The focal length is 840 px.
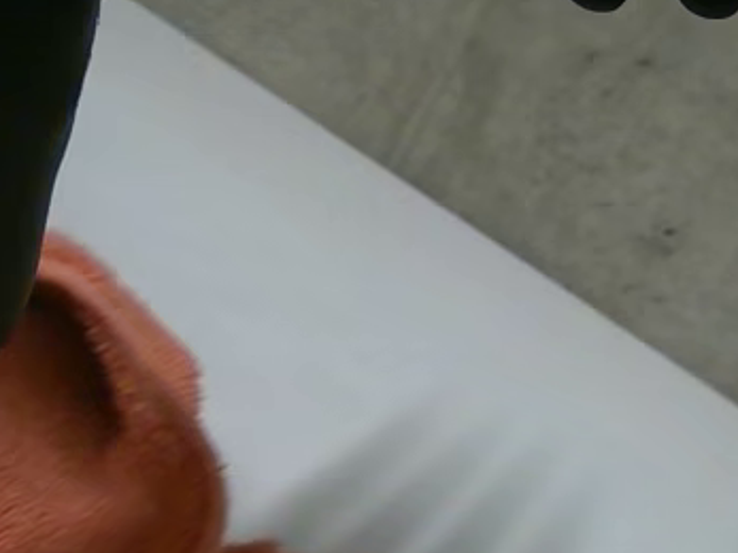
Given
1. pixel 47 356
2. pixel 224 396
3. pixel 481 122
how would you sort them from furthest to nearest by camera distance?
pixel 481 122, pixel 224 396, pixel 47 356

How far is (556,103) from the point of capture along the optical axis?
60.4cm

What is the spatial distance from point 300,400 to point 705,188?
13.88 inches

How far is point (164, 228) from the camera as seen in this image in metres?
0.435

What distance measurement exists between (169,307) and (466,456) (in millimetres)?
146

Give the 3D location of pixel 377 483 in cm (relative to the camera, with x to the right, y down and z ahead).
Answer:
(0.4, 8.2, 33.0)

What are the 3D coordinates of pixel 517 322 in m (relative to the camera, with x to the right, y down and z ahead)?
(0.093, 0.029, 0.518)

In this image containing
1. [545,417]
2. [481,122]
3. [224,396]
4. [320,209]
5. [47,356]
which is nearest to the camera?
[47,356]

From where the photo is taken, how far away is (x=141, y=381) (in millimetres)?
161

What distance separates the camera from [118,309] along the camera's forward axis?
0.166 meters

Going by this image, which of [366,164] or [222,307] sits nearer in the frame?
[222,307]

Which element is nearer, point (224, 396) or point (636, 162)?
point (224, 396)

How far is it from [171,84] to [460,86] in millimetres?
211

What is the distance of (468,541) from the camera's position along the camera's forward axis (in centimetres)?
32.0

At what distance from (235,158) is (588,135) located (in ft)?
0.815

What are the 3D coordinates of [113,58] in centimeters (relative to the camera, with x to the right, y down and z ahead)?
(-17.9, -15.4, 61.6)

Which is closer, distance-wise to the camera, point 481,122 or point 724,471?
point 724,471

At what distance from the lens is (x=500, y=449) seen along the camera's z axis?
1.258 ft

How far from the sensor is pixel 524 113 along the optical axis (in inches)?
24.29

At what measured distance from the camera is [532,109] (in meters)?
0.613

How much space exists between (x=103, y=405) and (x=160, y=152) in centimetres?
37.3

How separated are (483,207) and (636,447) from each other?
0.257 metres

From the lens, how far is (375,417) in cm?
36.8
